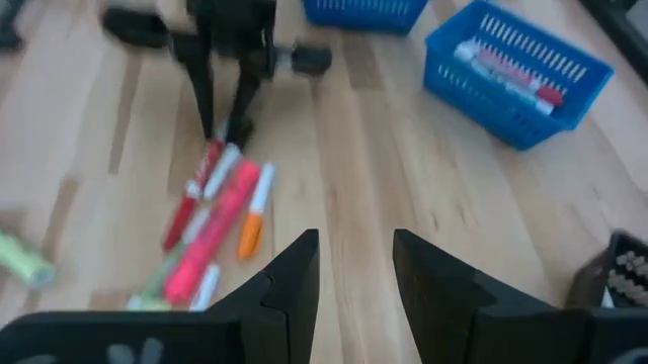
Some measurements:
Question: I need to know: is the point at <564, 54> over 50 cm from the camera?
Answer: No.

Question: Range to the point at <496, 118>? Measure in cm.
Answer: About 31.7 cm.

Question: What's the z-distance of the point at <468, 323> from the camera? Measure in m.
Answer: About 0.061 m.

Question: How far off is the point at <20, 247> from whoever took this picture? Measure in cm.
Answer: About 23.5 cm.

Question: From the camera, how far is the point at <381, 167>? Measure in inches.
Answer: About 12.0 in.

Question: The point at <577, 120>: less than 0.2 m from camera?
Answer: No.

